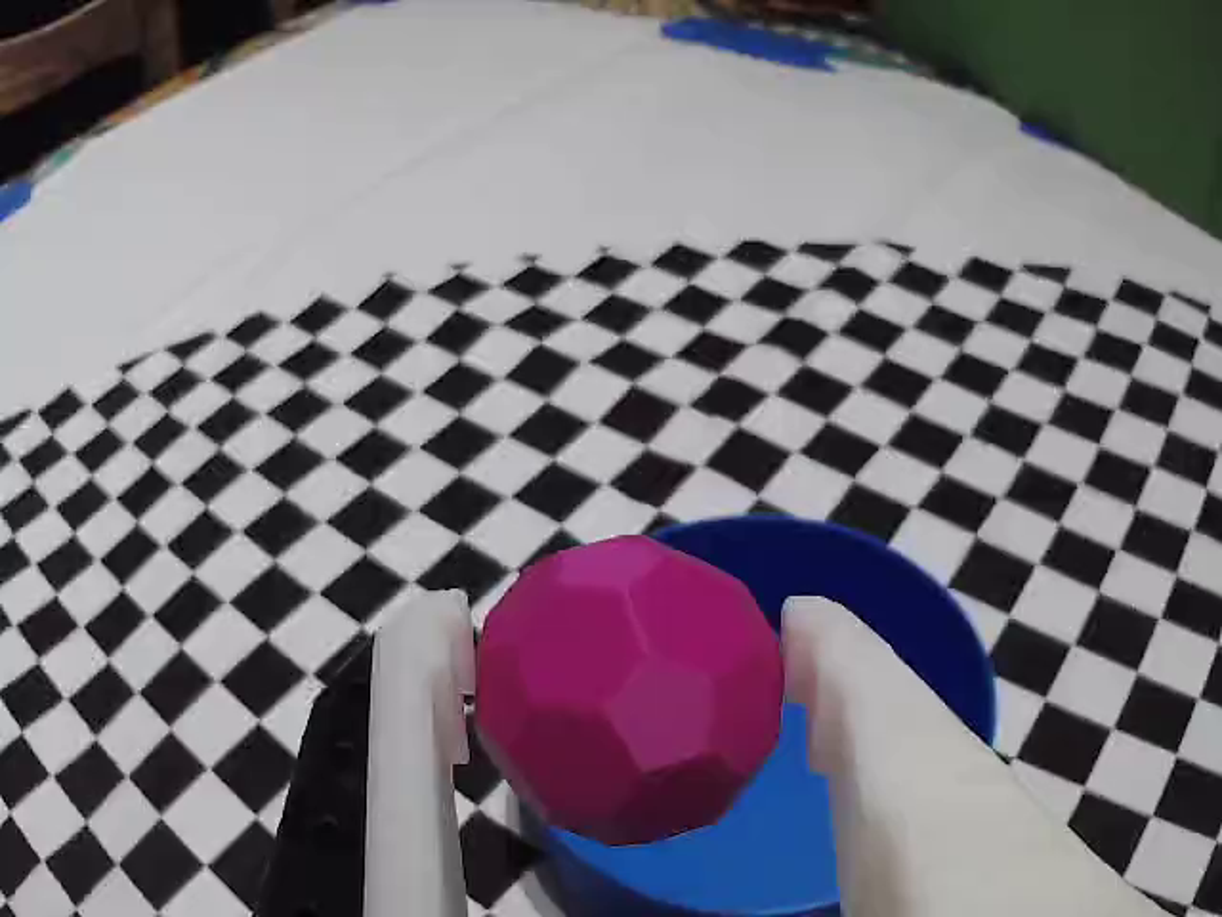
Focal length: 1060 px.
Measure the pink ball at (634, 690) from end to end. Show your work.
Real size ~ 3.7 cm
Edge pixels: (478, 690), (781, 690)
Size in pixels = 781 - 478 = 303 px
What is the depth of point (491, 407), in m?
0.335
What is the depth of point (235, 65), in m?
0.609
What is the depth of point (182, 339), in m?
0.372
